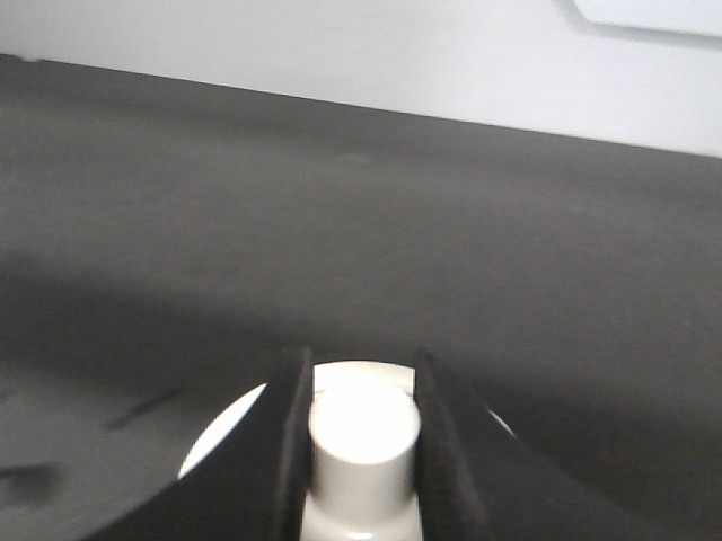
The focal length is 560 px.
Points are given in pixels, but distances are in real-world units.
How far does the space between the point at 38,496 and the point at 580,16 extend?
625 millimetres

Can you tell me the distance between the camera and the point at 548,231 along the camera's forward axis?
18.76 inches

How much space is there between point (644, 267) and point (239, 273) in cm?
31.1

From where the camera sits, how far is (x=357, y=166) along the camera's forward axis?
1.836ft

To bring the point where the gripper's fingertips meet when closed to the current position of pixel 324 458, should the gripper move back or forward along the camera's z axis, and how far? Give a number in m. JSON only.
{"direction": "back", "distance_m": 0.022}

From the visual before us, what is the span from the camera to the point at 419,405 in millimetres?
106

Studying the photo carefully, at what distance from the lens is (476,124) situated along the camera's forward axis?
0.681 meters

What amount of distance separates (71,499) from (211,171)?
334 millimetres

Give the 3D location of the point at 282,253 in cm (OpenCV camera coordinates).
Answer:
(-6.3, 0.0, 42.0)

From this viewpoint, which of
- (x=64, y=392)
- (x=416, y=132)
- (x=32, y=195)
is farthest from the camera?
(x=416, y=132)

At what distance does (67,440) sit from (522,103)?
0.583 m

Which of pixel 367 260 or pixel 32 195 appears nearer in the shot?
pixel 367 260

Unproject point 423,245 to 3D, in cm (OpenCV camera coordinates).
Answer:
(4.7, -0.6, 44.4)

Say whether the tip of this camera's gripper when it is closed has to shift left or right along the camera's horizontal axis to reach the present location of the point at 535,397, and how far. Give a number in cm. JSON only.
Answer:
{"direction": "right", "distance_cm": 9.6}

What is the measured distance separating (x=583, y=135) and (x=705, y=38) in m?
0.152

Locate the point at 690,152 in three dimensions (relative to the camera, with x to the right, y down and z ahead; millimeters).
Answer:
(377, -117, 654)

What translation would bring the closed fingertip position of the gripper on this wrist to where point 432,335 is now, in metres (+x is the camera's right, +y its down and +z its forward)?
(0.043, 0.022, 0.234)

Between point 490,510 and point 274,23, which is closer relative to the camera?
point 490,510

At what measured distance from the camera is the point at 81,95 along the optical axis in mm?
668

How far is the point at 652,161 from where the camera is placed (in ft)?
2.041

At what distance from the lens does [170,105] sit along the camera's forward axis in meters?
0.660

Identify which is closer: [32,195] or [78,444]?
[78,444]

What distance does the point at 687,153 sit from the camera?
649 mm

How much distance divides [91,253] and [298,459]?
36.3 cm

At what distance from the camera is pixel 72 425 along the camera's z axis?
0.913 feet

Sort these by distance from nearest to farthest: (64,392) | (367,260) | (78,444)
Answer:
(78,444) < (64,392) < (367,260)

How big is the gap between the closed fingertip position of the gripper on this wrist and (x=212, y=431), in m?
0.145
